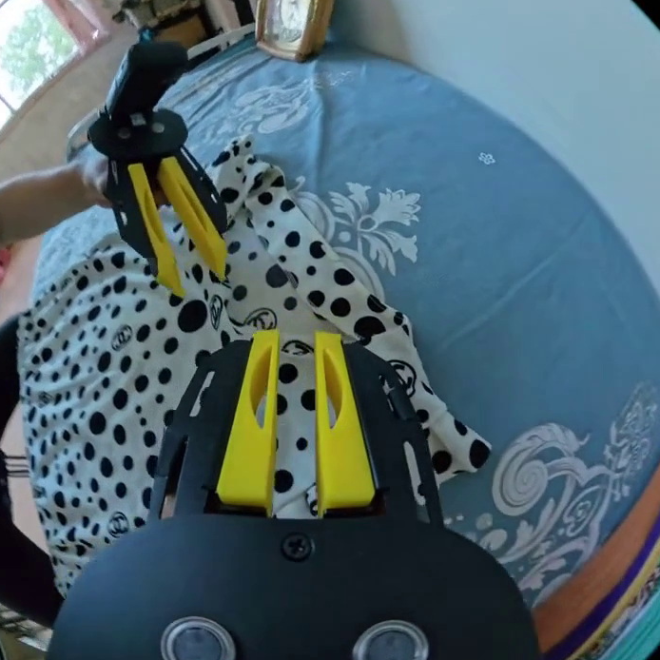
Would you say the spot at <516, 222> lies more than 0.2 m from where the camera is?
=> Yes
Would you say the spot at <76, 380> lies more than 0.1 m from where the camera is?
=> Yes
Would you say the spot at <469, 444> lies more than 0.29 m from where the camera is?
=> No
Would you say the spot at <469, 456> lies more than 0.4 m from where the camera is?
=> No
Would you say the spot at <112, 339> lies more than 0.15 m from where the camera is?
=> Yes
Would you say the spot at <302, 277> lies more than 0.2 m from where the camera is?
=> Yes
